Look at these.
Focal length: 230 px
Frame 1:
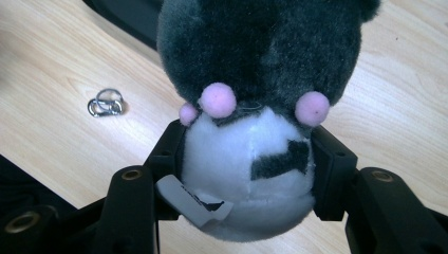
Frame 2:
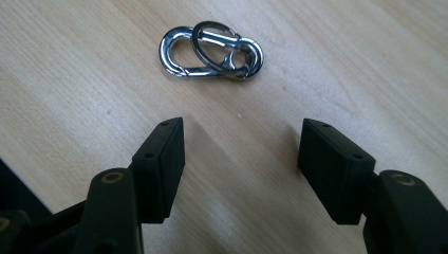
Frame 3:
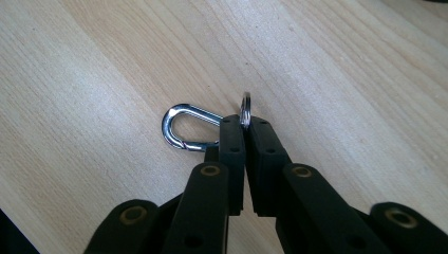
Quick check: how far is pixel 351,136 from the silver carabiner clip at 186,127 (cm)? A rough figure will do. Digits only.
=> 9
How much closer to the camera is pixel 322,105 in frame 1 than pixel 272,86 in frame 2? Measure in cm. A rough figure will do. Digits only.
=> 4
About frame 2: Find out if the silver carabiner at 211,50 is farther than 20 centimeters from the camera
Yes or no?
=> no
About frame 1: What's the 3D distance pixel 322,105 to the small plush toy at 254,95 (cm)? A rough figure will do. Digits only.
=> 2
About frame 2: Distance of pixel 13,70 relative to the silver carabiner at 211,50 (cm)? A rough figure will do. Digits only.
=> 10
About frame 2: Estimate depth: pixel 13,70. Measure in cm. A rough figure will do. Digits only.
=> 11
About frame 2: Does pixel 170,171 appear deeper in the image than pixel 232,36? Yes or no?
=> no
